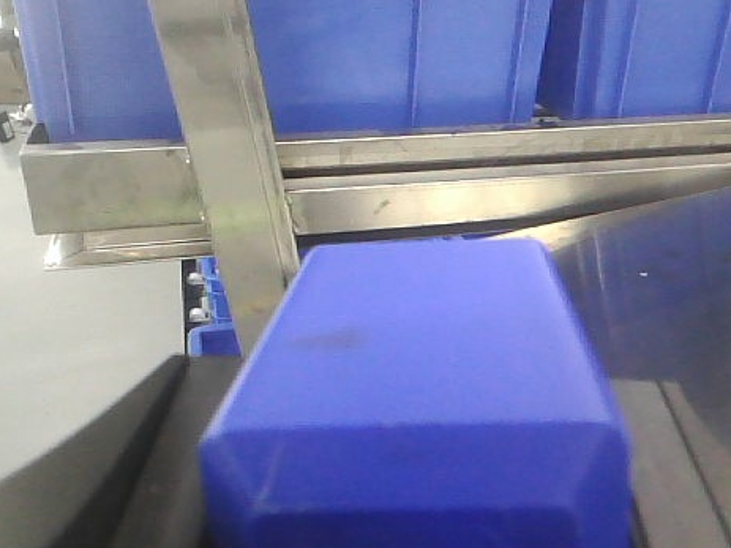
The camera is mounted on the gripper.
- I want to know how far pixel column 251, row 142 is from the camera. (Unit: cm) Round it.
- 58 centimetres
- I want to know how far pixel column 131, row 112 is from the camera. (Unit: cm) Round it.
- 64 centimetres
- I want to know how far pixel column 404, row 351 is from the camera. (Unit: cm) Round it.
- 9 centimetres
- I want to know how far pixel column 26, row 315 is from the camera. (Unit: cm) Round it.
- 208 centimetres
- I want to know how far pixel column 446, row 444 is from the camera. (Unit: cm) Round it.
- 7 centimetres
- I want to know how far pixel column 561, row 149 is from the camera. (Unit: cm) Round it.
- 71 centimetres
